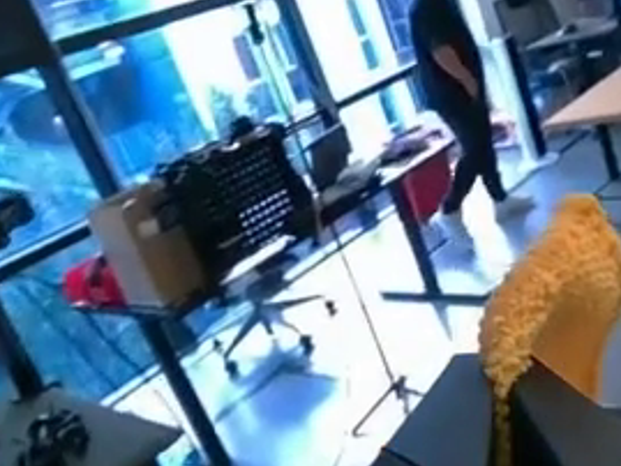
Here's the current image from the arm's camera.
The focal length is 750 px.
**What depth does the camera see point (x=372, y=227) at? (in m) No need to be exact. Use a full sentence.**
Along the camera's viewing axis, point (x=372, y=227) is 4.9 meters out.

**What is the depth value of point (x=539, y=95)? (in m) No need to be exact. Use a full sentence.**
The depth of point (x=539, y=95) is 4.3 meters.

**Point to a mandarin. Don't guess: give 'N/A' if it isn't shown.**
N/A

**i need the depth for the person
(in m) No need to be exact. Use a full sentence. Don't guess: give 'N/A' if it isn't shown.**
The person appears at a camera distance of 3.7 meters.

